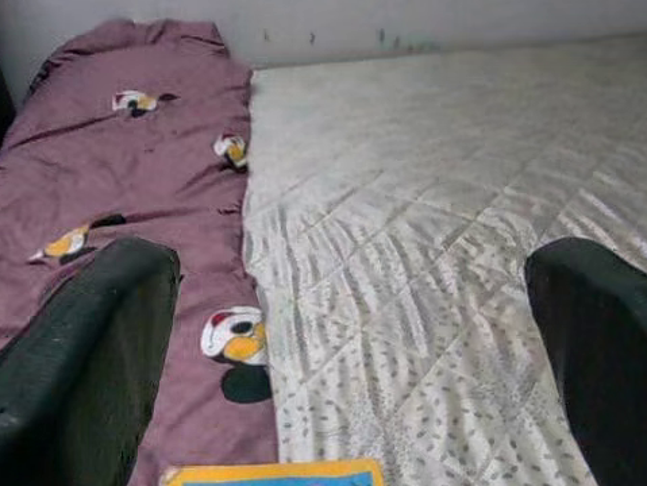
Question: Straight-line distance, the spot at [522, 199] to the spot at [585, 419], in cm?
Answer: Around 78.0 cm, point to point.

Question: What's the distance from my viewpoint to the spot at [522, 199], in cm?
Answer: It's 82.0 cm away.

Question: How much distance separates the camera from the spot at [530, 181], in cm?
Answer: The spot at [530, 181] sits about 86.0 cm away.

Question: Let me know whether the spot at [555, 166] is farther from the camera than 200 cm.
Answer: nope

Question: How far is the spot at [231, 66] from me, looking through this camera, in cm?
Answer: Roughly 121.1 cm from the viewpoint.

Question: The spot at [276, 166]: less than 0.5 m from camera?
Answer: nope

